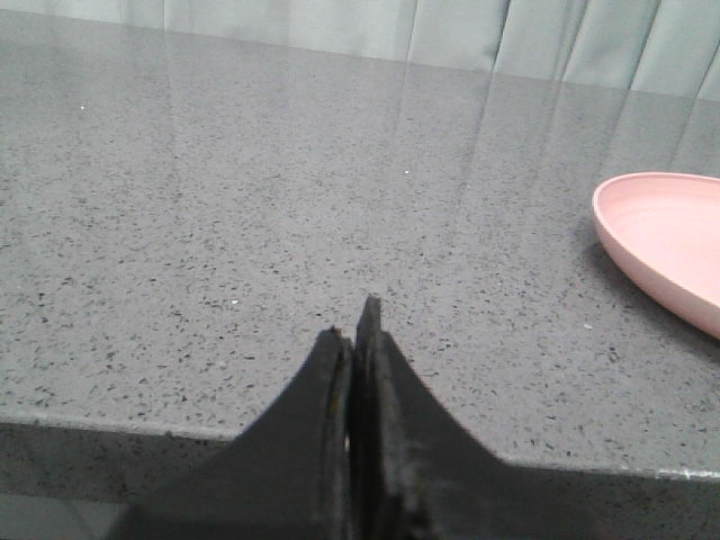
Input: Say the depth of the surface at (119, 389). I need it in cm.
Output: 19.0 cm.
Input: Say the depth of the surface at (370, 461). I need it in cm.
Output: 8.9 cm.
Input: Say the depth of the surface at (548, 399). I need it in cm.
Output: 21.0 cm.
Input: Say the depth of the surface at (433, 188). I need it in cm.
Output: 37.6 cm.
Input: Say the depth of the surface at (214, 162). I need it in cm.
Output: 37.1 cm.
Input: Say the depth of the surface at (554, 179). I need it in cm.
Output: 41.8 cm.
